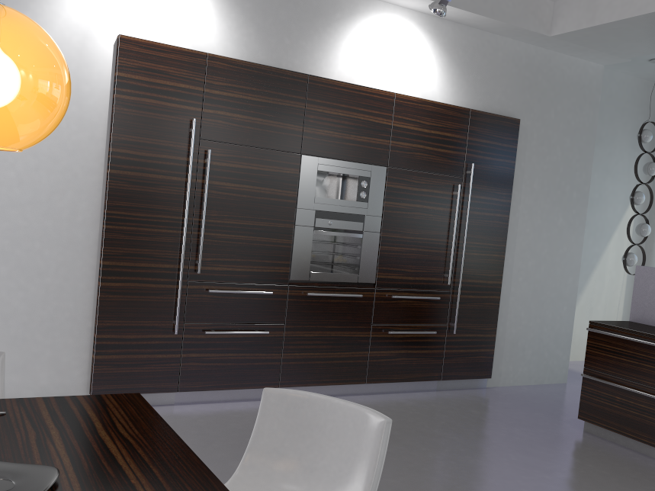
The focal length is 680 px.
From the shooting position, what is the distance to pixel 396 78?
18.2 feet

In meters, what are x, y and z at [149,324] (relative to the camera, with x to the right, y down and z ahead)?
(-1.23, 0.55, 4.65)

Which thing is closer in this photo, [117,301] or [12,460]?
[12,460]

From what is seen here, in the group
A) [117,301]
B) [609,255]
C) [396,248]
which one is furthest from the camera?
[609,255]

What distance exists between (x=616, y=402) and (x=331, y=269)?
2313 millimetres

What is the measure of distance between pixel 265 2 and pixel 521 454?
11.9ft

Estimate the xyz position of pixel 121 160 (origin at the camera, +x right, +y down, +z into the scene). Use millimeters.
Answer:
(-1364, -563, 4465)

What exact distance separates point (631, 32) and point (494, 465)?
3730 mm

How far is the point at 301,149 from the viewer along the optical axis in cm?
512

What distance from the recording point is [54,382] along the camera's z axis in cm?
443

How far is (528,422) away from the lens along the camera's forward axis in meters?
5.29

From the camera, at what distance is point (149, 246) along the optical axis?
4.60 meters

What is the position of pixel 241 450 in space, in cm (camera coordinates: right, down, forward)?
(-52, 123, 405)

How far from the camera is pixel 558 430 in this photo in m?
5.16

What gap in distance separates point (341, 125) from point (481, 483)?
9.17 feet

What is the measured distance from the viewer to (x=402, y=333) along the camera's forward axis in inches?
224

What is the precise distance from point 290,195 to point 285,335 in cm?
107

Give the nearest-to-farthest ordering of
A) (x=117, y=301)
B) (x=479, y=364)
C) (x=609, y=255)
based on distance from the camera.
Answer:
(x=117, y=301) < (x=479, y=364) < (x=609, y=255)

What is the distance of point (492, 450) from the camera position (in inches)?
178

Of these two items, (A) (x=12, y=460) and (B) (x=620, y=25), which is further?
(B) (x=620, y=25)

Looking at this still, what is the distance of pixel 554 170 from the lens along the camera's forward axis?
6.55 m

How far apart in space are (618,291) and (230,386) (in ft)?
18.4
